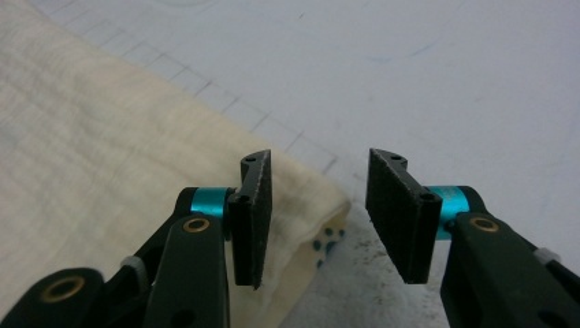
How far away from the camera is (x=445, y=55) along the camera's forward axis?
156mm

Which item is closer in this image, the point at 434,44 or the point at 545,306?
the point at 545,306

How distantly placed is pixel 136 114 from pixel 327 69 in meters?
0.094

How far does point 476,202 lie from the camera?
0.239ft

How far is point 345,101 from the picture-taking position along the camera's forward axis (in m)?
0.143

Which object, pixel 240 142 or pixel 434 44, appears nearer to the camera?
pixel 240 142

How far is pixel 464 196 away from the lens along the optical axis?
0.245 ft

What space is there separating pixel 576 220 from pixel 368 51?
0.115m

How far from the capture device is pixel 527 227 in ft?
0.356

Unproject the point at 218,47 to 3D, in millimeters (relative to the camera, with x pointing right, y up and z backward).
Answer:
(-41, 66, -169)

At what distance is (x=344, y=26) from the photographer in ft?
0.564

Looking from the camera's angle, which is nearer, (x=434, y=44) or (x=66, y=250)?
(x=66, y=250)

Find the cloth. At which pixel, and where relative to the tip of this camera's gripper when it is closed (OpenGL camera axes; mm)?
[103,157], offset (-84, 9, -6)

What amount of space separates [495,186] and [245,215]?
10.4cm

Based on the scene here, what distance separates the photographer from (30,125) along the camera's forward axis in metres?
0.147

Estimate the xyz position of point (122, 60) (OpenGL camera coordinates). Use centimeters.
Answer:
(-9.3, 5.7, -16.4)

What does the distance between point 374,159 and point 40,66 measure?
0.188 m

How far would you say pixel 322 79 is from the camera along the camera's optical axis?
151mm
